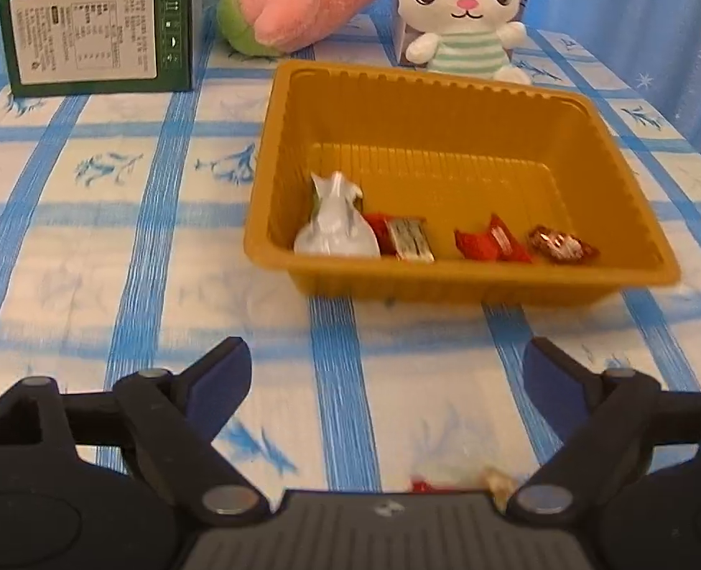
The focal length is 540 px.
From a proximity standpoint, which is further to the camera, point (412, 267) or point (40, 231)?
point (40, 231)

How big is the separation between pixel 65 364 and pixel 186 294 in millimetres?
92

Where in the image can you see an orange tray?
[288,164]

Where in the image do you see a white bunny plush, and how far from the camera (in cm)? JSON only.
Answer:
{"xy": [463, 6], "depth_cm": 44.9}

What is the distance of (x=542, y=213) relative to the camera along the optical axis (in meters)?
0.423

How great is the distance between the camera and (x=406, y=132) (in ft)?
1.447

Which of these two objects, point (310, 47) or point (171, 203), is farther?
point (310, 47)

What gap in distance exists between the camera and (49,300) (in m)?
0.316

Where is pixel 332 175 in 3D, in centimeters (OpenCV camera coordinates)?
(-1.4, -8.1, 39.2)

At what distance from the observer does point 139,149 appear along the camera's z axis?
42.6 cm

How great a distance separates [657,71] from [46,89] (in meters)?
0.909

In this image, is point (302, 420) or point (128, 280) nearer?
point (302, 420)

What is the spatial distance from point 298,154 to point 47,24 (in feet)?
0.965

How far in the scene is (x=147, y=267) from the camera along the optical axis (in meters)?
0.346

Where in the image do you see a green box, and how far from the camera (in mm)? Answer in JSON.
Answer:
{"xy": [105, 24], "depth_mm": 425}

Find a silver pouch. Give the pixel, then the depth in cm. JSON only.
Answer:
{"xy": [335, 228], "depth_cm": 34.4}

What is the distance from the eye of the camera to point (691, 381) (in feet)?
1.060

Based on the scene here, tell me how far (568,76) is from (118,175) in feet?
1.831

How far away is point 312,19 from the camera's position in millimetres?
497

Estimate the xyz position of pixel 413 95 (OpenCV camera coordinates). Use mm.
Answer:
(51, -155, 420)

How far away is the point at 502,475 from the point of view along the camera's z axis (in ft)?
0.870
